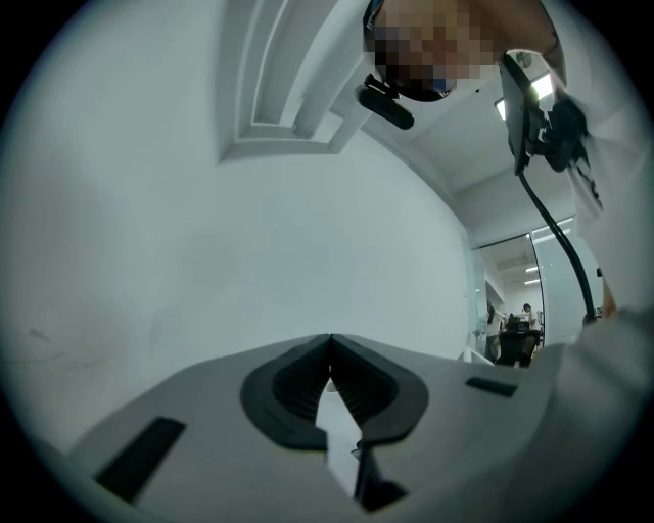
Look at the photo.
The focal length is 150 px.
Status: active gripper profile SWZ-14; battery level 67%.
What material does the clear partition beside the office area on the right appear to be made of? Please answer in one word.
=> Glass
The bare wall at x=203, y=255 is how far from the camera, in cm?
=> 42.6
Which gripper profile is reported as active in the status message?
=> SWZ-14
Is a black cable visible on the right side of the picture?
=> Yes, a black cable is visible.
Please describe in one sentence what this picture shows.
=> A wide-angle view from a gripper shows its black fingers in front of a plain white wall, with a person whose face is pixelated at the top and an office area visible through an opening on the right.
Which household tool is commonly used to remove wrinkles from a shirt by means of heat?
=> A clothes iron
